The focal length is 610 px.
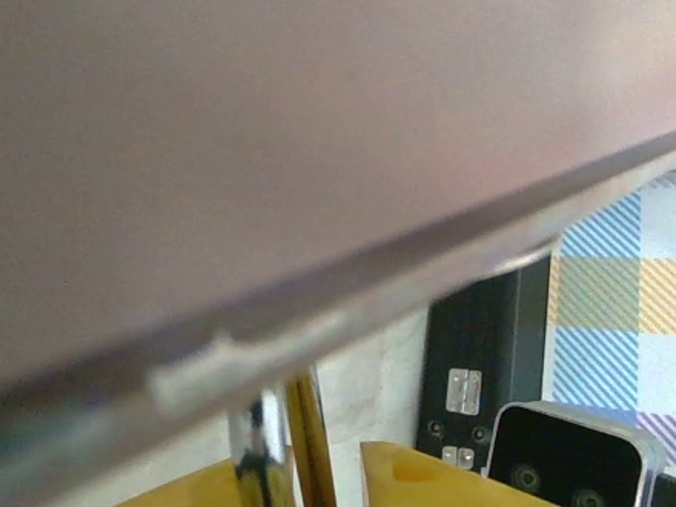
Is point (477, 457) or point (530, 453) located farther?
point (477, 457)

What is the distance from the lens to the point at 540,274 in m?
0.57

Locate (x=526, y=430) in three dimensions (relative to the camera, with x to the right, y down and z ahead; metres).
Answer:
(0.056, 0.053, 0.182)

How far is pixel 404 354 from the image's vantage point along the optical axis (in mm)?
435

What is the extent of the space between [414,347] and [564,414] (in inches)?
10.80

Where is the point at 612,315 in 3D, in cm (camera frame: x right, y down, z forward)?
(31.7, 7.2, 70.5)

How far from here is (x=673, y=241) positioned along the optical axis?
2.305 feet

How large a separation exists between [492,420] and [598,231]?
1.289 ft

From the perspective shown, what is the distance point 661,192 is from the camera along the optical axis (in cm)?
72.3

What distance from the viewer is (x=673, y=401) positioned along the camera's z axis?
656 mm

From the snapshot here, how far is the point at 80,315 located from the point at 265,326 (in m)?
0.01

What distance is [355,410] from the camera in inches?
13.99

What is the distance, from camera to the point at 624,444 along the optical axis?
16.7 centimetres

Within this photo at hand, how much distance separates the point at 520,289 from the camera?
1.557 ft

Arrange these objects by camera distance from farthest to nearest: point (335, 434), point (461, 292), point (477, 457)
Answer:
point (461, 292), point (477, 457), point (335, 434)

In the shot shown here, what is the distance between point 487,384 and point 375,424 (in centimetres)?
10.6

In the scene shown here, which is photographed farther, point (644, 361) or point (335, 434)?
point (644, 361)

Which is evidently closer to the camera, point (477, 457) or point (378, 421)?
point (378, 421)

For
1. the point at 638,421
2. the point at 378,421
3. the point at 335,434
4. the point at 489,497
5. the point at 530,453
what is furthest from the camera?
the point at 638,421

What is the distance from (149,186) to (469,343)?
44.4 cm

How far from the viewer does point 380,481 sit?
7.6 cm

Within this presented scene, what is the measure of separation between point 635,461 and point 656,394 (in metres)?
0.57

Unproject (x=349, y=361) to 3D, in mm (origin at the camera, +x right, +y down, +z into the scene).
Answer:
(6, 62, 346)
